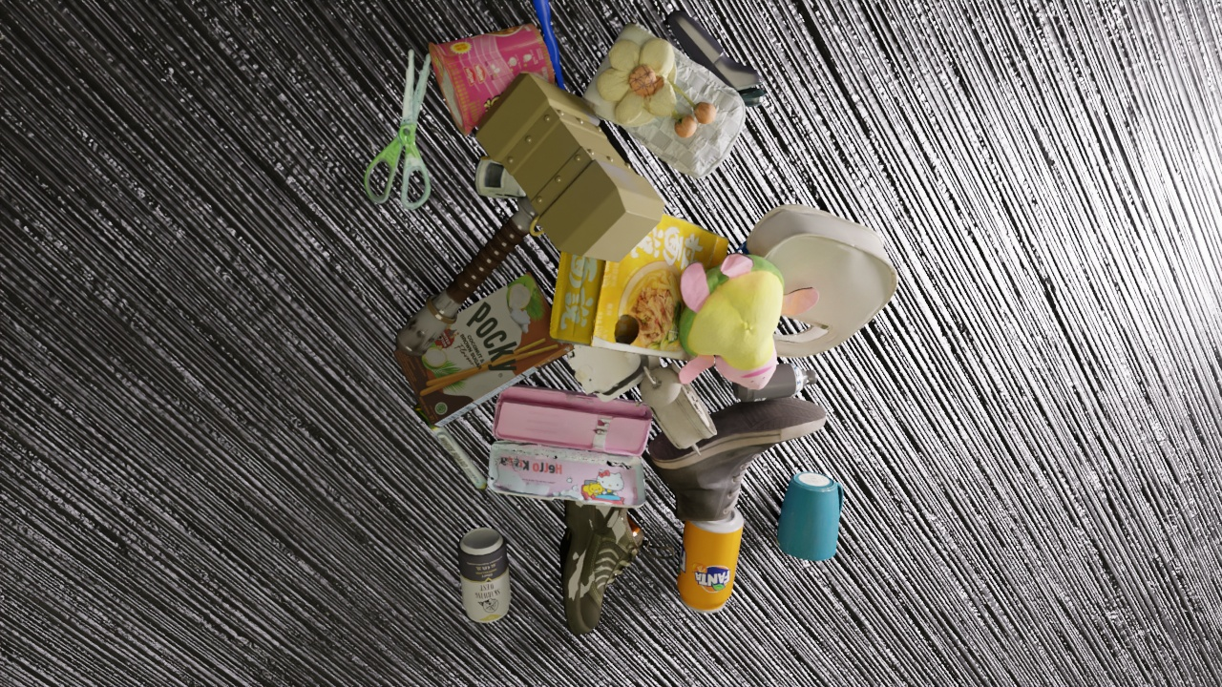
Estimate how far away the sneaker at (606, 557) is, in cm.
116.8
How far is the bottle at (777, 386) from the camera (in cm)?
115.3
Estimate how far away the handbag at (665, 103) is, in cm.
94.6
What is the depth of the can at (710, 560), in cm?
121.8
